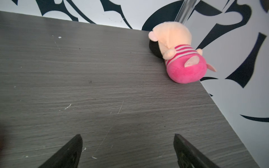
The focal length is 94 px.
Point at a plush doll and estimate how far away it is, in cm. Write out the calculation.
Location: (180, 58)
Edges: (158, 24), (197, 80)
Apparent size = √((197 - 158)² + (80 - 24)²) = 68 px
Physical size ≈ 16.9 cm
Depth = focal length · physical size / apparent size = 94 · 16.9 / 68 = 23.4 cm
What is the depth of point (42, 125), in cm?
14.2
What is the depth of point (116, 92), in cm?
20.0
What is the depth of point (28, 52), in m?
0.218
